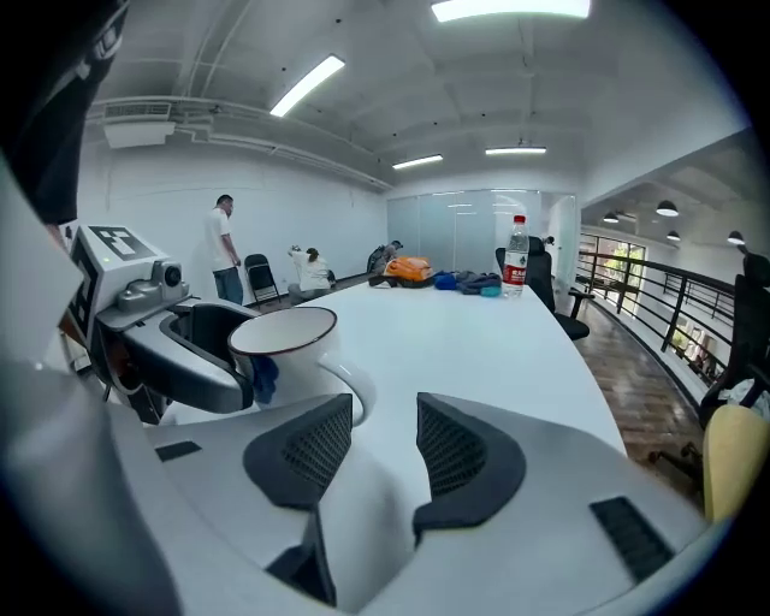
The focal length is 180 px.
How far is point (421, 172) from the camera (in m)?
4.44
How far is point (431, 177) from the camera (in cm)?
434.8
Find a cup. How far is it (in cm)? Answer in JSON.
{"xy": [292, 357], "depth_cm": 9.8}
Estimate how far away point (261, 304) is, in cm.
303.0
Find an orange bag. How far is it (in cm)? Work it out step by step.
Position in the image: (410, 268)
Edge pixels: (387, 266), (432, 270)
Size in the image = √((432 - 387)² + (270 - 266)²) = 45 px
Actual size ≈ 15.7 cm
Depth = focal length · actual size / size in the image = 180 · 15.7 / 45 = 62.8 cm
